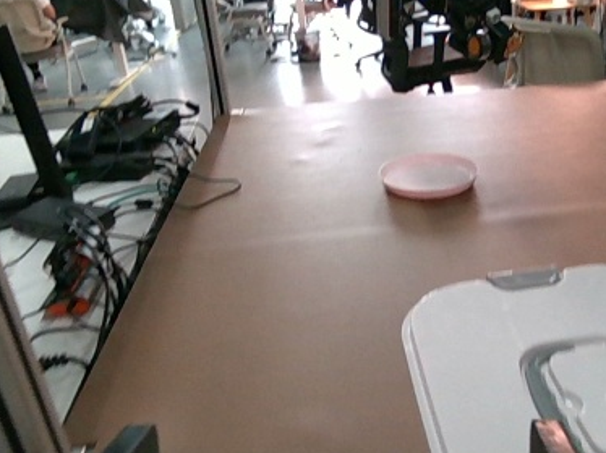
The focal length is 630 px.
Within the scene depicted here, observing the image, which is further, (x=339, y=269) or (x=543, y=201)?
(x=543, y=201)

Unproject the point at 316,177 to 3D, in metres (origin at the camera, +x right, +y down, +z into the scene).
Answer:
(0.030, -0.097, 1.234)

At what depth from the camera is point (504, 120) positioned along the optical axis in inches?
56.28

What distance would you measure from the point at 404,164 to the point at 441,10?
367mm

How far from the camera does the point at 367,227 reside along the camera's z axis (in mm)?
1012

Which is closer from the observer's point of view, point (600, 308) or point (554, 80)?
point (600, 308)

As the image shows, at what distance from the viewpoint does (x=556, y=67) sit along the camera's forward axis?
6.530ft

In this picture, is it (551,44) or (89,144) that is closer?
(89,144)

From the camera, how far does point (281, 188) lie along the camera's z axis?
120.2 centimetres

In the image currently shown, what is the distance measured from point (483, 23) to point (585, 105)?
2.420 feet

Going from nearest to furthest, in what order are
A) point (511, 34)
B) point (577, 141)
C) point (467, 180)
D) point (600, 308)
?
point (600, 308) → point (511, 34) → point (467, 180) → point (577, 141)

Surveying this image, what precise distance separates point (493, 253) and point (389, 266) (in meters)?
0.15

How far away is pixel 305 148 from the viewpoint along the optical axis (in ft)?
4.57

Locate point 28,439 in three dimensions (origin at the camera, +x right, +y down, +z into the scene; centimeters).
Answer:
(-21.1, 16.5, 52.9)

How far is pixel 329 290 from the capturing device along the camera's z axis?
0.86m

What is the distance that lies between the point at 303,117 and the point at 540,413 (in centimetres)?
127.8

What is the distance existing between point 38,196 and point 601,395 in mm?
1117

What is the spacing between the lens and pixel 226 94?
1660 millimetres

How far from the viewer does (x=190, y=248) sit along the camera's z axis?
1.02 metres

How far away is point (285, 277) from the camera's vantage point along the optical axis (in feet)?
2.95

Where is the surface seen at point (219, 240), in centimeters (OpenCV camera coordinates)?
(-12.9, 2.1, 103.2)

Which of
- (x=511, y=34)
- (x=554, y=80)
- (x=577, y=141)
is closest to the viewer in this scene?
(x=511, y=34)

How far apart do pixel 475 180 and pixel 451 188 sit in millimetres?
96
